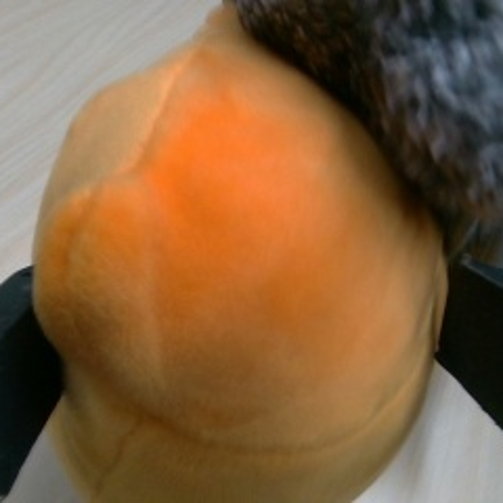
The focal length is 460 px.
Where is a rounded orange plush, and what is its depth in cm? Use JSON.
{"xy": [239, 263], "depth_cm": 6.3}
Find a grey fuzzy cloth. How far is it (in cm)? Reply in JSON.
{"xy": [476, 99], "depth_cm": 8.1}
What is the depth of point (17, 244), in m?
0.221
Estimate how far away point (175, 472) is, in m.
0.074
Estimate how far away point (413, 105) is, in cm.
7.0
